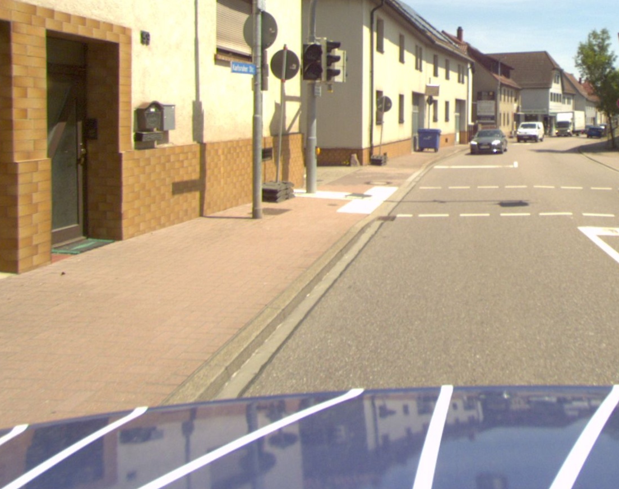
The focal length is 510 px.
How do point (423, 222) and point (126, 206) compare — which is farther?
point (423, 222)

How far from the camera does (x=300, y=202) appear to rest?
36.5 feet

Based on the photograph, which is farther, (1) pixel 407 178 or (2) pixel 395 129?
(2) pixel 395 129

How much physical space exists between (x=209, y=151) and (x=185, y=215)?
1.12 metres

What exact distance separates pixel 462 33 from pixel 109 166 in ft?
171

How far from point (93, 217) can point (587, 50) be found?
27594 millimetres

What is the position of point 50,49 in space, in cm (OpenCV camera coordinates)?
(-264, -210, 601)

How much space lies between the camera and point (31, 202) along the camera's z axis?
580 cm

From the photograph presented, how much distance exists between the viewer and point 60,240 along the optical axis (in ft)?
23.4

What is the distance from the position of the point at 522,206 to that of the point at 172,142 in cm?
616

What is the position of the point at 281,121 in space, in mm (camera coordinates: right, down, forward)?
(-525, -2596, 11099)

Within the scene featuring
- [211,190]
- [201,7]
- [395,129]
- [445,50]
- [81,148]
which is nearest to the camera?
[81,148]

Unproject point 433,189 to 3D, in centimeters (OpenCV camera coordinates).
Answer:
(324, -135, 1302)

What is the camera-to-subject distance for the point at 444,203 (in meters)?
10.3

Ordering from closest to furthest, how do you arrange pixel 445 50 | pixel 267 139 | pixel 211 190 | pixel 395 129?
pixel 211 190 < pixel 267 139 < pixel 395 129 < pixel 445 50

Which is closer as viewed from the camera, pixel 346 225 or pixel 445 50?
pixel 346 225

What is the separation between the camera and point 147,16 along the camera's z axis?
22.7 feet

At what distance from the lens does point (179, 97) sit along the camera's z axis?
7.72 m

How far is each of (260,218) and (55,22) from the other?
4.13 metres

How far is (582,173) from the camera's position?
1511 centimetres

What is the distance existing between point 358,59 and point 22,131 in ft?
43.0

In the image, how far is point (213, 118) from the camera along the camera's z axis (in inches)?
340

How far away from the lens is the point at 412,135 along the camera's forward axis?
26829 mm
